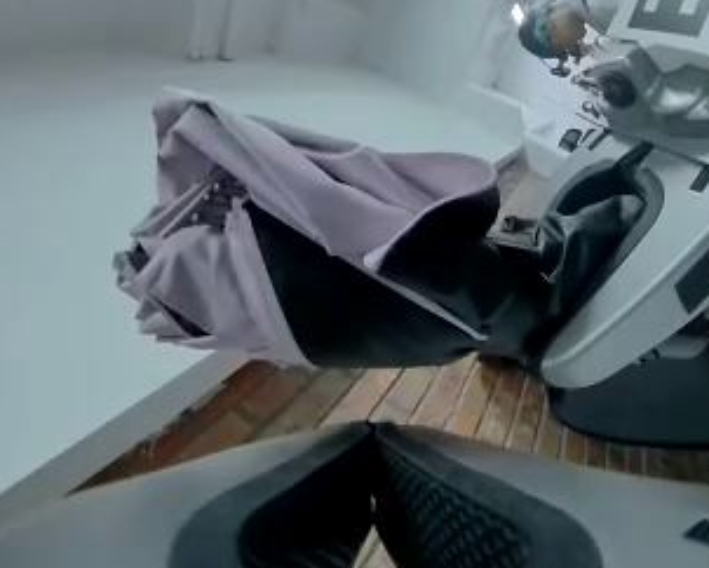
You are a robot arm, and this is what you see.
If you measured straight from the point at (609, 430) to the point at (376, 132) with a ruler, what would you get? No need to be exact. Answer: 1.2 meters
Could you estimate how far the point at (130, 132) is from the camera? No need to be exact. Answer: 0.7 meters
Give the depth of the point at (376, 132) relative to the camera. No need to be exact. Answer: 1.3 meters
